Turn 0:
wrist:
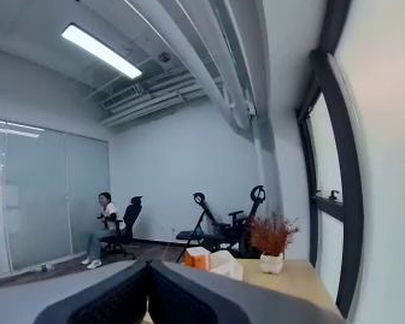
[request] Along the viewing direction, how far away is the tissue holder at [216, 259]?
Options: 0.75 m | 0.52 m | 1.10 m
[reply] 0.75 m
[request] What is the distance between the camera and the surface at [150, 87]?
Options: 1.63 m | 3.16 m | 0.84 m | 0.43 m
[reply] 3.16 m
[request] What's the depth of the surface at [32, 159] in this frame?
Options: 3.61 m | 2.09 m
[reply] 2.09 m
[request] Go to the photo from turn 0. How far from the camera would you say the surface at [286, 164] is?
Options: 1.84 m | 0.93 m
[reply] 1.84 m
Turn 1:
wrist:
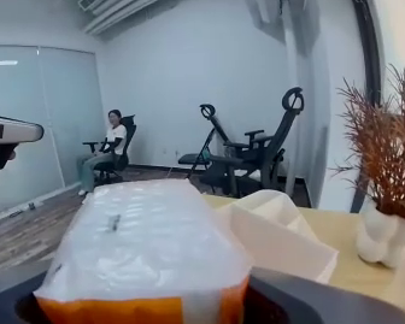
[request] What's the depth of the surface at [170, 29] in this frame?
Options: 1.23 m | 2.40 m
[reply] 2.40 m
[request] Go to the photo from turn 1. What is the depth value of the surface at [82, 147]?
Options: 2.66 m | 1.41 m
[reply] 2.66 m
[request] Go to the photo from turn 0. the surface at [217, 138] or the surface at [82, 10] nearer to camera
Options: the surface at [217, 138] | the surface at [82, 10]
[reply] the surface at [82, 10]
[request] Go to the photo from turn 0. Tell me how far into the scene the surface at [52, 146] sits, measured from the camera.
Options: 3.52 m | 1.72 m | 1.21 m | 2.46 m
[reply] 2.46 m
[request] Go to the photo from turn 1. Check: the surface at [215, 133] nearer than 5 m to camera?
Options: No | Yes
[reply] Yes
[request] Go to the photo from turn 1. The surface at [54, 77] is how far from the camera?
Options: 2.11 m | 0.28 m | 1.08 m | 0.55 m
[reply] 2.11 m
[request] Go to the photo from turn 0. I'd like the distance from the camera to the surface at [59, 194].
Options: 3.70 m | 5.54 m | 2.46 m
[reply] 2.46 m
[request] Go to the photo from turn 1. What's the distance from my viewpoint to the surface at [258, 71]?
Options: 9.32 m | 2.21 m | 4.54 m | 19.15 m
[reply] 2.21 m
